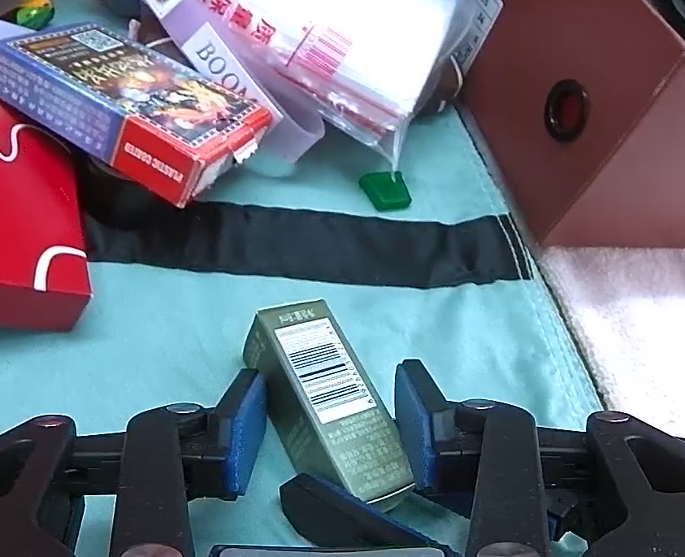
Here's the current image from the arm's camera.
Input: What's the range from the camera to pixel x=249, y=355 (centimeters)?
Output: The depth is 17.0cm.
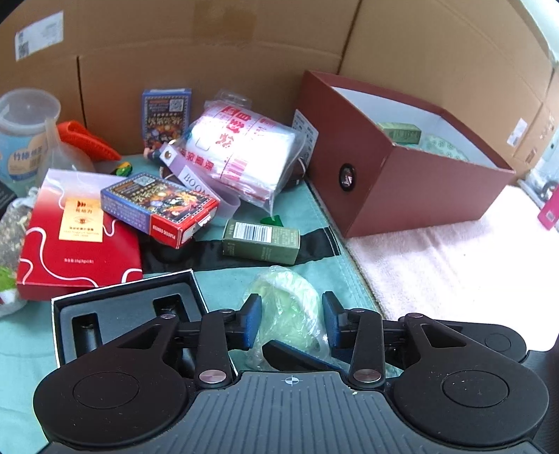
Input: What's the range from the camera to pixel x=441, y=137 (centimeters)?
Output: The depth is 38.8cm.
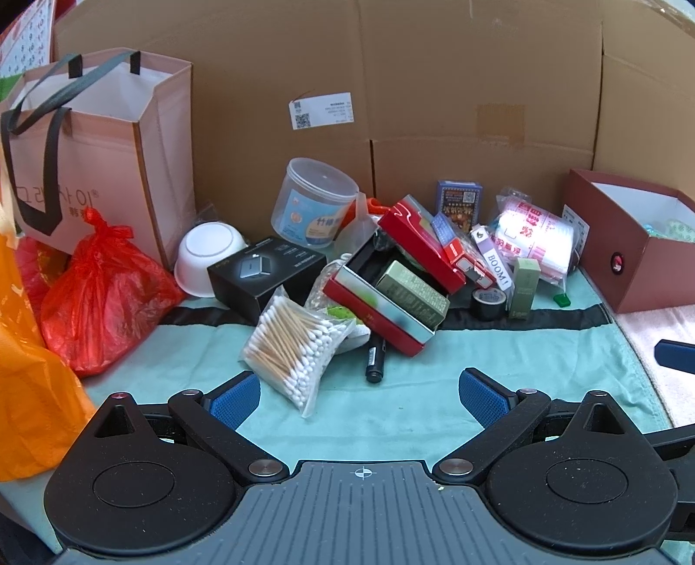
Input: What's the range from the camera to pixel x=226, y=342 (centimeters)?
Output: The depth is 31.1cm.
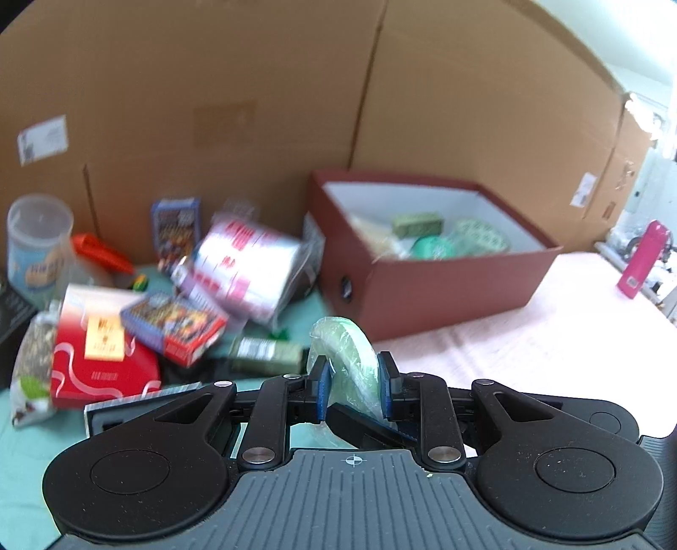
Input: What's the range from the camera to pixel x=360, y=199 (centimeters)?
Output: The depth is 40.4cm.
